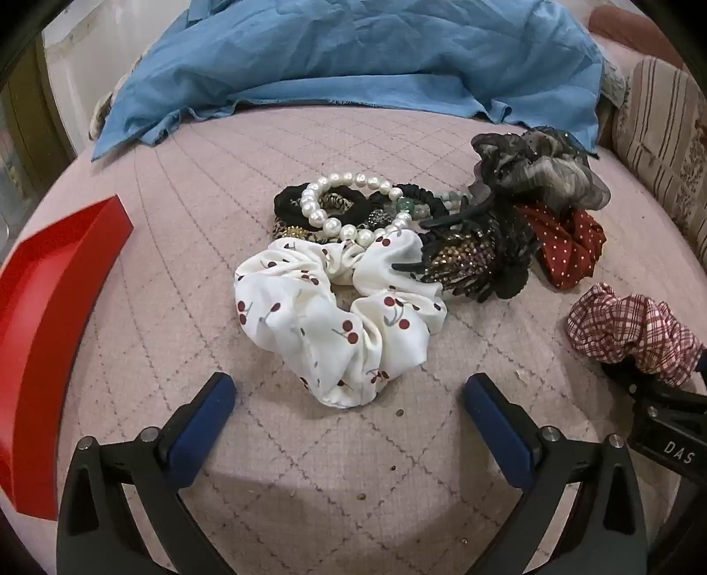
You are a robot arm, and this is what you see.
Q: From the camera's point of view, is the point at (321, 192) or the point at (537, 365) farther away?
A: the point at (321, 192)
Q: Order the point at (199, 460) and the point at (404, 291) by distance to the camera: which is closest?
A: the point at (199, 460)
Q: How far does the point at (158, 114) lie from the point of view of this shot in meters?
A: about 0.305 m
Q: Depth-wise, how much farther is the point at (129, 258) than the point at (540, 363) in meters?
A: about 0.041 m
